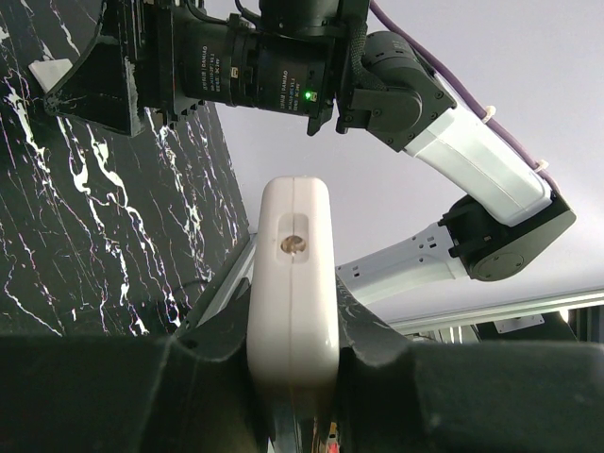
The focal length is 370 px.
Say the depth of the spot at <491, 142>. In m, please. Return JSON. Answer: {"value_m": 0.321}
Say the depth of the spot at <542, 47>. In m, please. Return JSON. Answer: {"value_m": 0.687}
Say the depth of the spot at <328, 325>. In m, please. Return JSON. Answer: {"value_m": 0.069}
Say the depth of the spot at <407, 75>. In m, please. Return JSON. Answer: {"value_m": 0.258}
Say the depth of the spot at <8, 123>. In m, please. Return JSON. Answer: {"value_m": 0.244}
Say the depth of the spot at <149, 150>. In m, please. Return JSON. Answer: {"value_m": 0.421}
